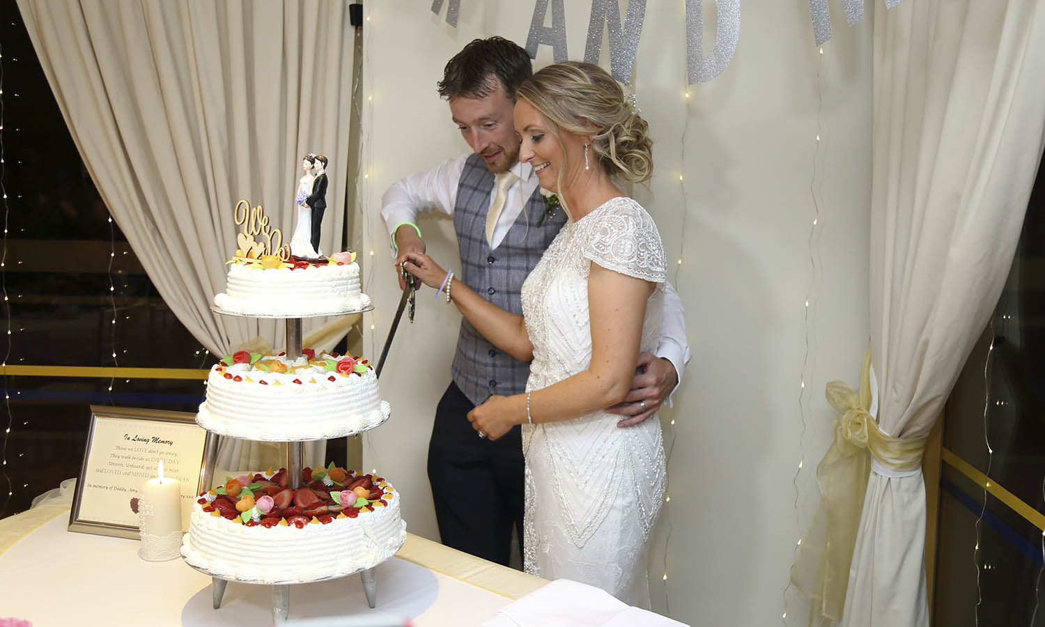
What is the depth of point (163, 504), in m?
1.762
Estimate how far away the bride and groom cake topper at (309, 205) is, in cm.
157.9
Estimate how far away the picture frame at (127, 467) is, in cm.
192.0
